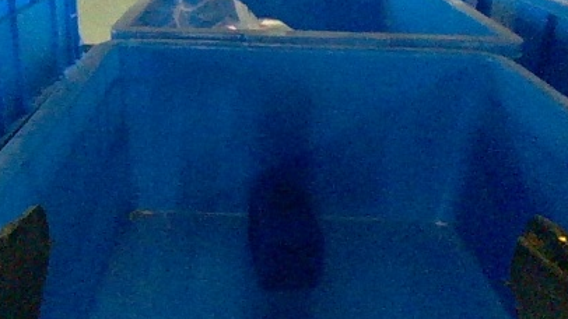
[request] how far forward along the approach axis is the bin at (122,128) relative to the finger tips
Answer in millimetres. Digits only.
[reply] 326
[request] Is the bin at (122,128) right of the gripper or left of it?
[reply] left
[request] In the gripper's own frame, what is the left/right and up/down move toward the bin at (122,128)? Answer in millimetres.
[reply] 97 to the left, 179 down
